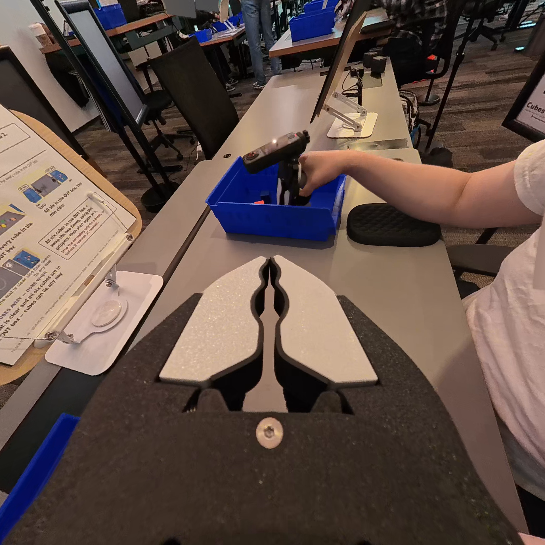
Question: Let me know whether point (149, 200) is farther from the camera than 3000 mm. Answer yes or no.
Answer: No

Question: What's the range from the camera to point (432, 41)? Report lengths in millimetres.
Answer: 1554

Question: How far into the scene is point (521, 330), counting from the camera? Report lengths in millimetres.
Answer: 276

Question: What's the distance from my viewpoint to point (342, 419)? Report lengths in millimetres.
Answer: 52

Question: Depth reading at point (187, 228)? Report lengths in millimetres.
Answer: 641

